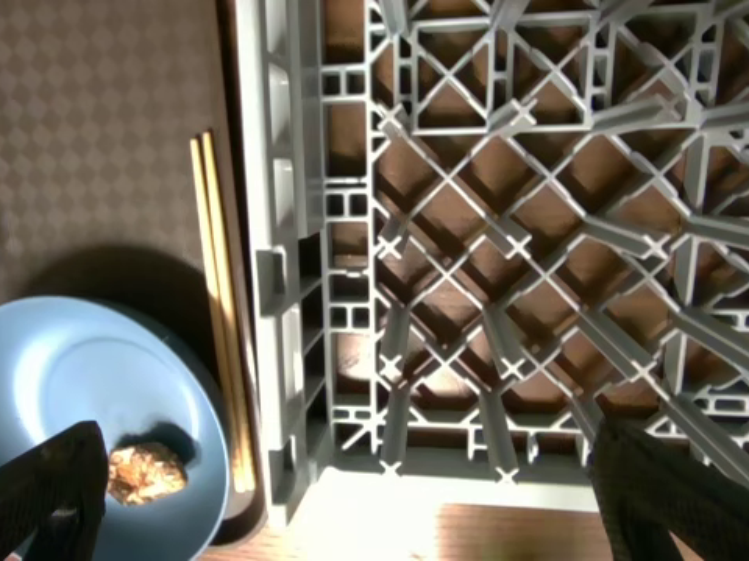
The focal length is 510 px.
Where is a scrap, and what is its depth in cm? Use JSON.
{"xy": [147, 466], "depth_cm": 33.5}
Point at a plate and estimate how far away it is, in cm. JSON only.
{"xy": [63, 407], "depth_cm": 36.4}
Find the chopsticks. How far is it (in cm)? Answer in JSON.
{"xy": [217, 281], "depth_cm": 32.2}
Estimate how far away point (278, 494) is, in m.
0.248
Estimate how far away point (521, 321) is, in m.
0.303
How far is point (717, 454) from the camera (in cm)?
25.0
